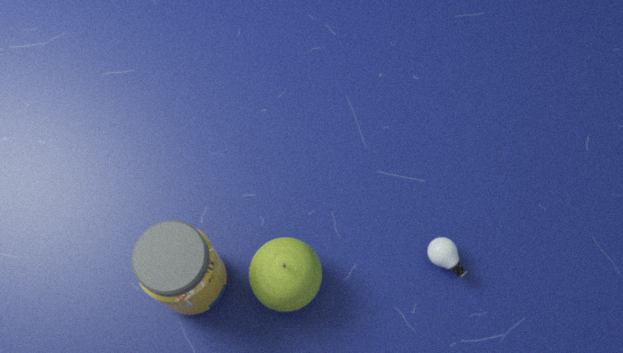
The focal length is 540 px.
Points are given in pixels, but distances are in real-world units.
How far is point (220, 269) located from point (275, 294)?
52 mm

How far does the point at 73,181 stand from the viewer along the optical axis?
1.740ft

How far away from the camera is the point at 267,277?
44.1 centimetres

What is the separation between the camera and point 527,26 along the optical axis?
604 millimetres

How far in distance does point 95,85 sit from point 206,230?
203 mm

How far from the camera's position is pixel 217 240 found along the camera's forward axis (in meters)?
0.51

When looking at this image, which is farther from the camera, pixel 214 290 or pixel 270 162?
pixel 270 162

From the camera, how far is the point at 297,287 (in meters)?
0.44

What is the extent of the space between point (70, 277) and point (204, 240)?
167 mm

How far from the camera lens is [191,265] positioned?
0.40m

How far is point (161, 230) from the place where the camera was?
0.41 metres

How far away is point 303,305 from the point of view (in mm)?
456

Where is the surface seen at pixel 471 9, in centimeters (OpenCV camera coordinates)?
(18.0, -18.8, 61.2)

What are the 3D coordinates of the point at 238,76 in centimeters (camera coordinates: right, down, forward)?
(-7.8, -10.7, 57.7)

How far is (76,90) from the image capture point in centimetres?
56.9

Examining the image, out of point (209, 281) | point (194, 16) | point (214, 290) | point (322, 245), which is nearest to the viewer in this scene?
point (209, 281)

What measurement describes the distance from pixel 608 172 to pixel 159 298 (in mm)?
440

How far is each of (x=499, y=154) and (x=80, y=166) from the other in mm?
418

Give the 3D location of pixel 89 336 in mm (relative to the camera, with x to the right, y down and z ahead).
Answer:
(-194, 140, 476)

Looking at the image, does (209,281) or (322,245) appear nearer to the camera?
(209,281)

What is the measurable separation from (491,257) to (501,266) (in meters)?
0.01

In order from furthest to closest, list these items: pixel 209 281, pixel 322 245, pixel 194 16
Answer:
pixel 194 16 → pixel 322 245 → pixel 209 281

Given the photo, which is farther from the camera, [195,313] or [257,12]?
[257,12]
